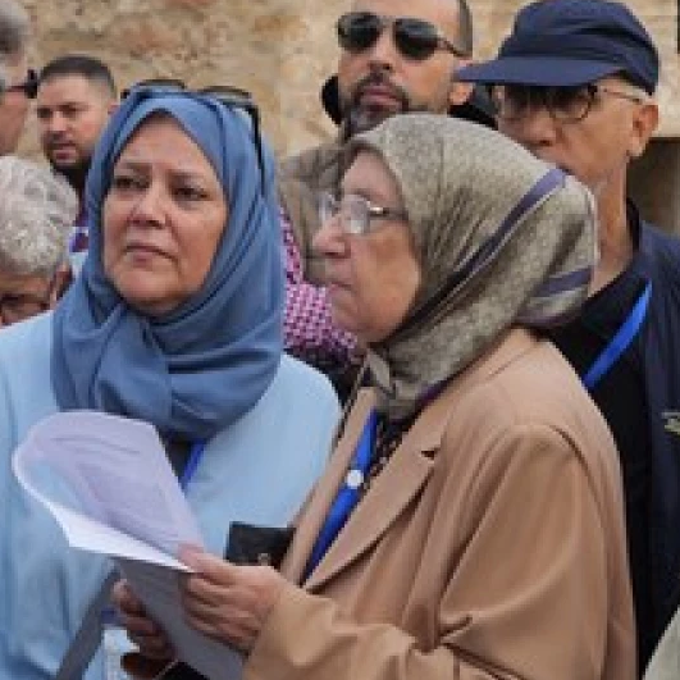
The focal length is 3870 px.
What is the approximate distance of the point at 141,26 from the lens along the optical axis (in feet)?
56.2

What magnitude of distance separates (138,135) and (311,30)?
10.2 meters

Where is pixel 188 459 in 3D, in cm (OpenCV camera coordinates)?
(-26, 21, 669)

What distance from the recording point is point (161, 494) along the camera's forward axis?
18.7 ft

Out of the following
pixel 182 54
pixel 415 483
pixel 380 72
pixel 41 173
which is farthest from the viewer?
pixel 182 54

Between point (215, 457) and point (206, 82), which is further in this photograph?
point (206, 82)

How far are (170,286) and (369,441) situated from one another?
84cm

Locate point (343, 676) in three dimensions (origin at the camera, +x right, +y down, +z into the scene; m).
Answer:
(0.01, 0.47, 5.38)

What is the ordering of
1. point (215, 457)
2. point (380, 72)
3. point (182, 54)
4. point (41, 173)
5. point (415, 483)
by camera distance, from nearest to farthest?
point (415, 483) < point (215, 457) < point (41, 173) < point (380, 72) < point (182, 54)

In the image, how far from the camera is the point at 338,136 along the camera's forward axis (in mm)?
9447

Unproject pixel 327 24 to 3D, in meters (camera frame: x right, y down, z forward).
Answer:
(-0.06, -1.38, 16.93)

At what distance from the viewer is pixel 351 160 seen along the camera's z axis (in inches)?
235

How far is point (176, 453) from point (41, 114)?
6907mm

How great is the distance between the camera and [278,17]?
16.8 metres

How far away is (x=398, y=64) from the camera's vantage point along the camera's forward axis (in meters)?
9.35

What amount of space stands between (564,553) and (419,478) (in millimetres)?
308

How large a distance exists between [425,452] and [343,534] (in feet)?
0.68

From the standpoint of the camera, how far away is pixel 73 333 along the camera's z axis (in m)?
6.64

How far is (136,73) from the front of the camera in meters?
17.1

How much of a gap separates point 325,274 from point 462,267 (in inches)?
16.0

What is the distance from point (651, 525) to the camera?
7031 mm

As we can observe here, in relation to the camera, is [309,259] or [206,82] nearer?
[309,259]

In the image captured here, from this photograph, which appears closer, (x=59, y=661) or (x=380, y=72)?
(x=59, y=661)
